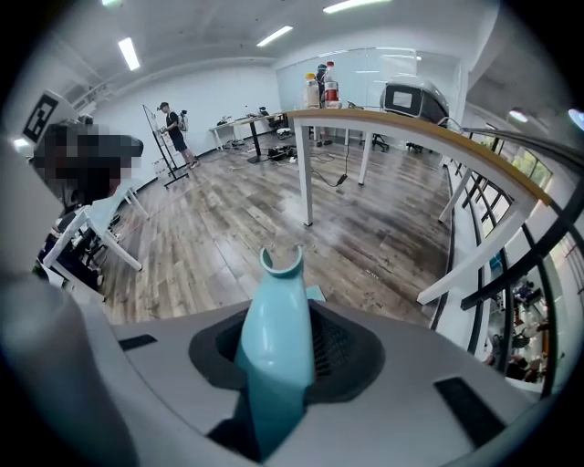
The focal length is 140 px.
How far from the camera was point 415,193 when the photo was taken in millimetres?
1268

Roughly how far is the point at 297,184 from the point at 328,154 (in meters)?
1.28

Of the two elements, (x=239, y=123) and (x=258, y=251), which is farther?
(x=239, y=123)

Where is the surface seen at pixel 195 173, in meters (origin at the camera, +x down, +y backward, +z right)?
(-1.293, -2.559, -2.090)

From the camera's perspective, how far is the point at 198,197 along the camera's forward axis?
170.6 cm

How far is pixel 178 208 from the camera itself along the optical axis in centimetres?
160.3

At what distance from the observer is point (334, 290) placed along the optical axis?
2.383 ft

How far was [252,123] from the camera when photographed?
189.9cm

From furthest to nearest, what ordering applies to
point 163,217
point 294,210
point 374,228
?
point 163,217, point 294,210, point 374,228

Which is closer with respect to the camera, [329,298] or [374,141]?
[329,298]

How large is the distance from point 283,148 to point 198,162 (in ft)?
8.36

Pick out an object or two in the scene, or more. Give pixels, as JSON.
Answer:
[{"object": "table", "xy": [411, 123]}]

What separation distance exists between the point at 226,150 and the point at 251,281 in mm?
4216

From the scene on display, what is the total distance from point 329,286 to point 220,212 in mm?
1257

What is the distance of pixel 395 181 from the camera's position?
1460 mm

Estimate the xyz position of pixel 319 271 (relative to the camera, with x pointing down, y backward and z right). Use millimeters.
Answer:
(238, -817, 177)

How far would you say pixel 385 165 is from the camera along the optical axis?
1.83 metres

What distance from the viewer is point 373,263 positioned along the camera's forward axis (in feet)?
2.63
